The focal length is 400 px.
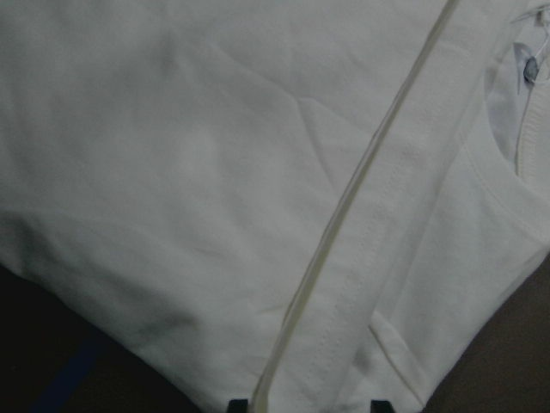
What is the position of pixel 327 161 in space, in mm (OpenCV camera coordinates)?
(27, -23, 207)

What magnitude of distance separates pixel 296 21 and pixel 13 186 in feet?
0.547

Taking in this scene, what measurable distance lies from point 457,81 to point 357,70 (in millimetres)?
62

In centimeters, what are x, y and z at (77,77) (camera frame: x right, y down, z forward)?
(-9.6, -6.2, 19.2)

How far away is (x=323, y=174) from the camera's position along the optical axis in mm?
205

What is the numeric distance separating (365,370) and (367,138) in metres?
0.117

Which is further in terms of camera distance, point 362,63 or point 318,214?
point 362,63

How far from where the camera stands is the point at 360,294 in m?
0.190

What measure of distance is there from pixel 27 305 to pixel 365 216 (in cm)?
16.0

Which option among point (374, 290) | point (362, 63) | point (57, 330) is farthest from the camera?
point (362, 63)

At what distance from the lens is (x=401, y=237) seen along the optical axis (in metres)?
0.204

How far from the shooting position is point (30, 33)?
0.636 ft

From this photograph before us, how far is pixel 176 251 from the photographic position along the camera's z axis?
0.178m

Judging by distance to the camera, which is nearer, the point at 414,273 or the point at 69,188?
the point at 69,188

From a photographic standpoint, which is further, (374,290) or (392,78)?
(392,78)

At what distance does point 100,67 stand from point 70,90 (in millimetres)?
18

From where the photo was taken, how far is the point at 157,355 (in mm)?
168

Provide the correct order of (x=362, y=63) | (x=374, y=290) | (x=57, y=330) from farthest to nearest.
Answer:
1. (x=362, y=63)
2. (x=374, y=290)
3. (x=57, y=330)

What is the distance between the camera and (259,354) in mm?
174

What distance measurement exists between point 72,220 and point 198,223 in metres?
0.054

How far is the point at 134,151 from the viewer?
0.187 meters

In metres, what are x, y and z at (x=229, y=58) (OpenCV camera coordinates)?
(-0.025, -0.078, 0.211)

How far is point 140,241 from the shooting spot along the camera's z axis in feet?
0.580
